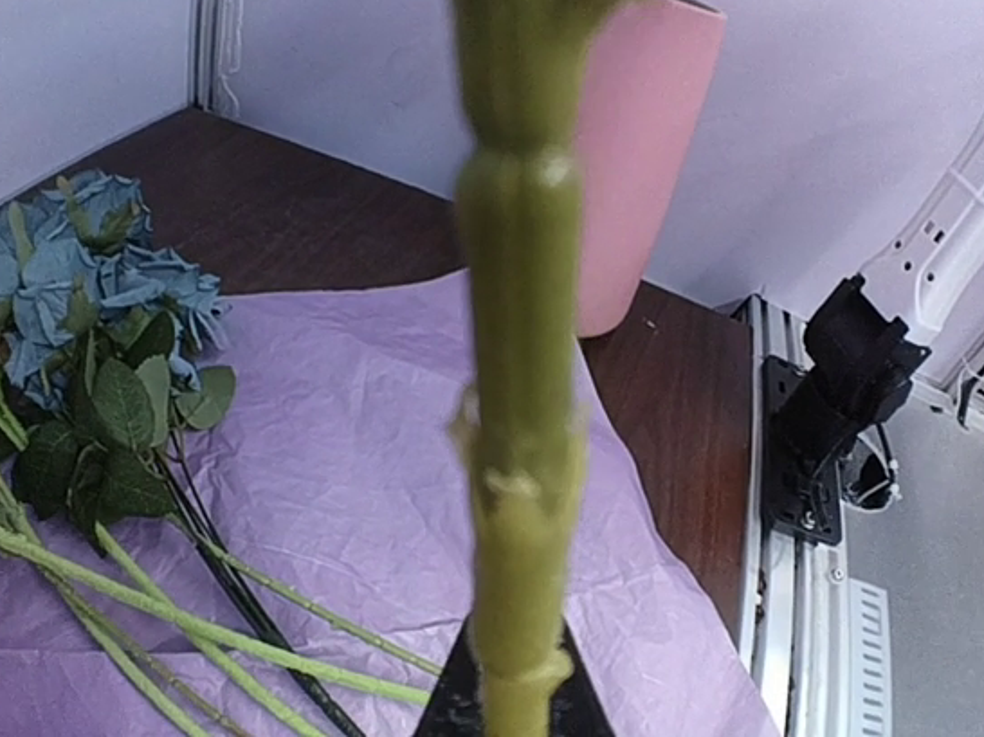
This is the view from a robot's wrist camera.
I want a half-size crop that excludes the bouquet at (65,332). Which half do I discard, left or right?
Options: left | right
left
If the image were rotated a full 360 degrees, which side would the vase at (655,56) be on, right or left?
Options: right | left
right
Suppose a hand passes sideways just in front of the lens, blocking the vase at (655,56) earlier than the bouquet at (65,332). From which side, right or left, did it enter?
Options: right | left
right
